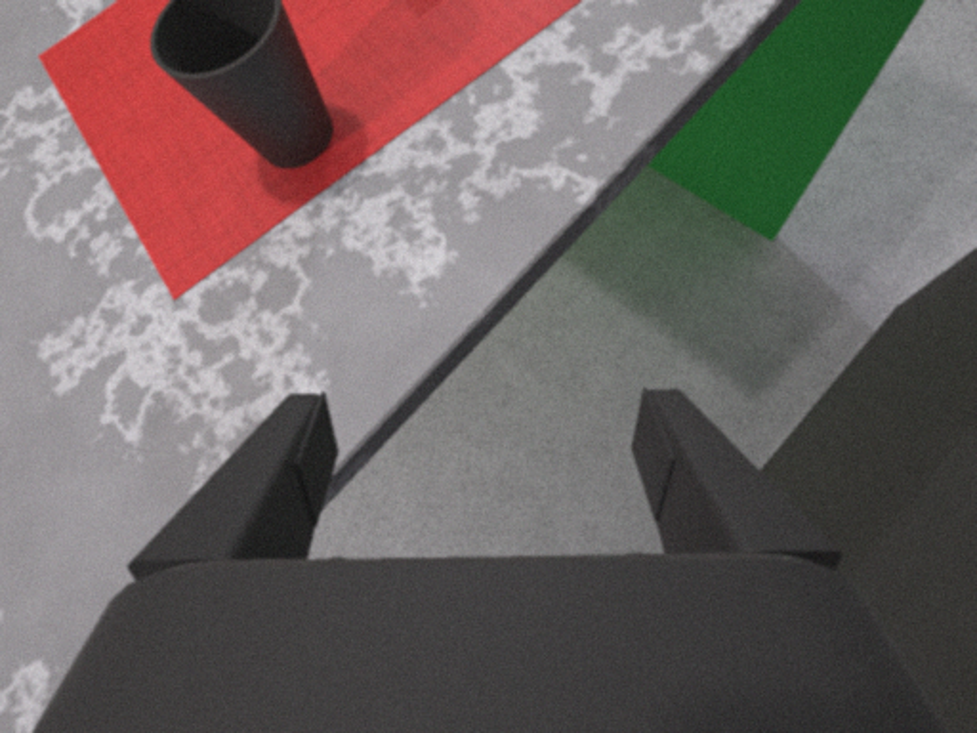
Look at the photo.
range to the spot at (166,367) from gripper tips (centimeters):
30.6
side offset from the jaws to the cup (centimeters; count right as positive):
-12.7
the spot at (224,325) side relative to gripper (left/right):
left
